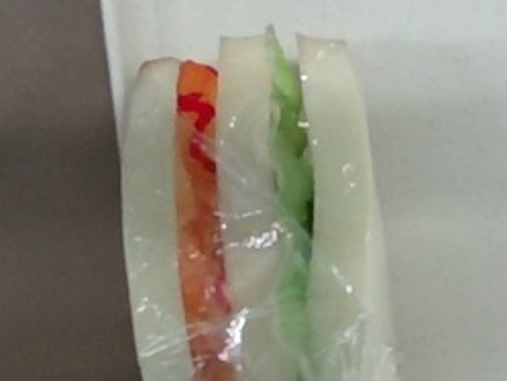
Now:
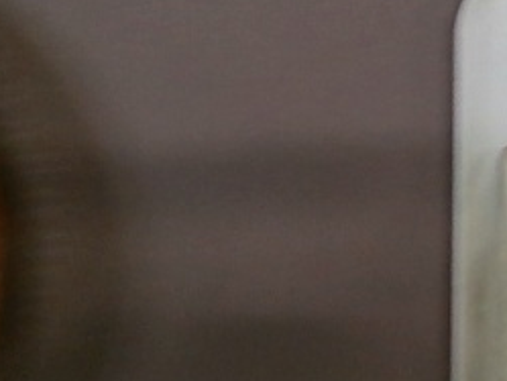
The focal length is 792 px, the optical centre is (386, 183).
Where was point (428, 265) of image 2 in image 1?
[108, 309]
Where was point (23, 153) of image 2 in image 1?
out of view
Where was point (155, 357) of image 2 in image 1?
out of view
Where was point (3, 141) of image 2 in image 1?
out of view
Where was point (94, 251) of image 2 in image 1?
out of view
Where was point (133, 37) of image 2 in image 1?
out of view
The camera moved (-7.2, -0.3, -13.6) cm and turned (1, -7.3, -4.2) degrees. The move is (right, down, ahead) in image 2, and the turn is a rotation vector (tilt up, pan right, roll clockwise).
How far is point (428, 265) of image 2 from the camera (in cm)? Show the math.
In image 1: (108, 309)
Lens distortion: small
With the camera's turn undone = (108, 309) rotated by (-1, 7.3, 4.2) degrees = (208, 302)
Parallax in x = 208 − 428 = -220 px
Pixels from centre = 208 − 386 = -178 px
Depth = (focal length × move right − pixels from centre × move ahead) / parallax = (792 × (-7.2) − (-178) × (-13.6)) / (-220) = (-5702.4 − 2420.8) / (-220) = -8123.2 / (-220) = 36.9 cm
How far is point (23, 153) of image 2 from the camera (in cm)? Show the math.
In image 1: out of view, so can't triangulate
Depth by eye ≈ 39.0 cm
